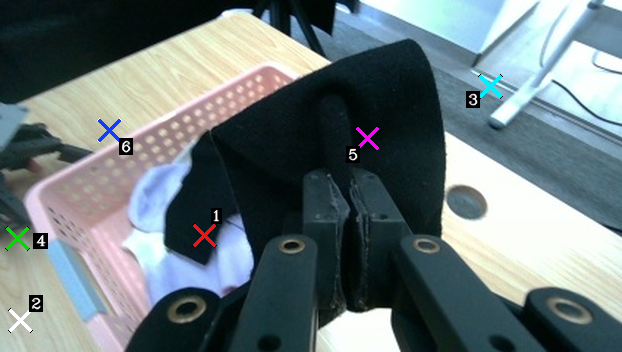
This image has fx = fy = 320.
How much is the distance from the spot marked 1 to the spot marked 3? 1.53 metres.
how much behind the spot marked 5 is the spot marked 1 0.20 metres.
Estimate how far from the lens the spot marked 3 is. 1.44 metres.
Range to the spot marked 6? 0.44 metres.
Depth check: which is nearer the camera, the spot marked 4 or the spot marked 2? The spot marked 2.
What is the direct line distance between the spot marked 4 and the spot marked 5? 0.41 metres.
